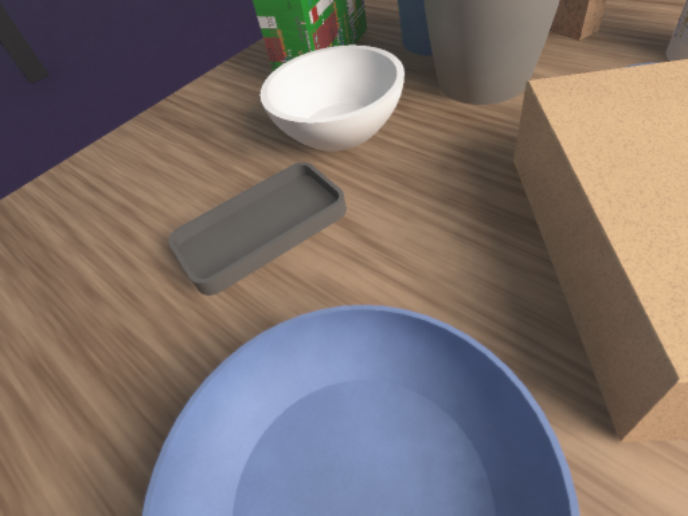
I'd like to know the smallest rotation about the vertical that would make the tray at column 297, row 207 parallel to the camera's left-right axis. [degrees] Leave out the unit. 35
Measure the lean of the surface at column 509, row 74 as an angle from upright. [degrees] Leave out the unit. 11
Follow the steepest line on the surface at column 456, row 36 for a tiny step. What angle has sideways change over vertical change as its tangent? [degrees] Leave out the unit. 8
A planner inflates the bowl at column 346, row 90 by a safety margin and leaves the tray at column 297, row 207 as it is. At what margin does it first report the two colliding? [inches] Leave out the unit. 0.6
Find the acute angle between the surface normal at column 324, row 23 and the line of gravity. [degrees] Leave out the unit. 90
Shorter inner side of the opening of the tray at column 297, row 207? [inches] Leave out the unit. 1.9
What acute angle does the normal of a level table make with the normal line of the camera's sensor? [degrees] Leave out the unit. 41
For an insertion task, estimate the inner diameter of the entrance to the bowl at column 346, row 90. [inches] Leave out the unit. 3.5
